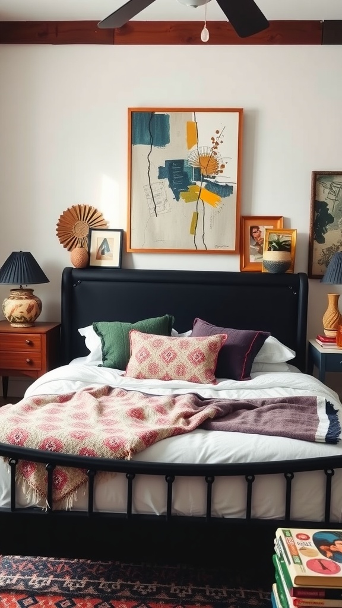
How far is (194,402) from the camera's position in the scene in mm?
2623

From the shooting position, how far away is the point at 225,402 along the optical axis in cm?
254

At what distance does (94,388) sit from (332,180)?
2275 millimetres

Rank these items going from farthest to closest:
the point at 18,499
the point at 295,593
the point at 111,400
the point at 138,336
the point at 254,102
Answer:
1. the point at 254,102
2. the point at 138,336
3. the point at 111,400
4. the point at 18,499
5. the point at 295,593

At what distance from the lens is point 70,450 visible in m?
2.07

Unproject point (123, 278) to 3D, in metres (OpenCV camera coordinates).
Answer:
(-0.33, -0.18, 3.92)

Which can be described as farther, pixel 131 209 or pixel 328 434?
pixel 131 209

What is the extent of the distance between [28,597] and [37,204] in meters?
2.74

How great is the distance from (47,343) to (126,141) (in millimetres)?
1538

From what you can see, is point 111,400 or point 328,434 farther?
point 111,400

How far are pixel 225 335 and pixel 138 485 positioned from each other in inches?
54.9

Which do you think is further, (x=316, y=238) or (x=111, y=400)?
(x=316, y=238)

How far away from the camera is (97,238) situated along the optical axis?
406 cm

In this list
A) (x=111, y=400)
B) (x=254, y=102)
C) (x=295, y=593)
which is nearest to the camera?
(x=295, y=593)

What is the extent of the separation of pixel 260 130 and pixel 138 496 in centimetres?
280

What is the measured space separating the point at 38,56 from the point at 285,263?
7.53 feet

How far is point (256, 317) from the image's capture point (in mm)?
3861

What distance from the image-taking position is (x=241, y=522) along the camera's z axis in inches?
79.5

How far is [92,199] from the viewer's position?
13.4 feet

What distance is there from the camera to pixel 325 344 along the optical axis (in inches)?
143

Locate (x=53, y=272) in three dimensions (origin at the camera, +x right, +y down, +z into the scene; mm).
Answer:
(-868, -235, 4133)

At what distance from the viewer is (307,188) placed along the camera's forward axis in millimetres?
3953

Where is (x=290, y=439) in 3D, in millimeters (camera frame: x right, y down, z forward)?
(469, 529, 2188)
